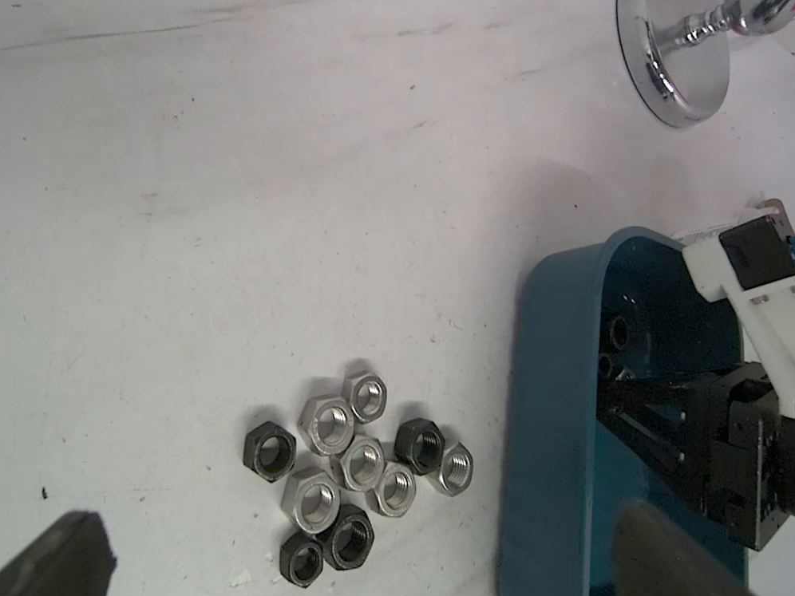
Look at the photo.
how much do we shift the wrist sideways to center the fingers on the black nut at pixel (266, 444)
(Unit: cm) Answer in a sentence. With respect to the gripper tips, the lateral displacement of the black nut at pixel (266, 444) is 3.2 centimetres to the left.
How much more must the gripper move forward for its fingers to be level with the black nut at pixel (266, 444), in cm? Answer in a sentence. Looking down the gripper's axis, the fingertips are behind the black nut at pixel (266, 444) by 11.5 centimetres.
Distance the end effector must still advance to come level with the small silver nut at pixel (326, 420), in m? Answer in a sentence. In the gripper's forward direction, the gap from the tips to the small silver nut at pixel (326, 420) measures 0.133 metres.
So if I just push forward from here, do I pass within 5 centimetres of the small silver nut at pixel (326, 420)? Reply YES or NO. NO.
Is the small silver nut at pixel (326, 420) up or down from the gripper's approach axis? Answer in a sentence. In the gripper frame, the vertical direction toward the small silver nut at pixel (326, 420) is down.
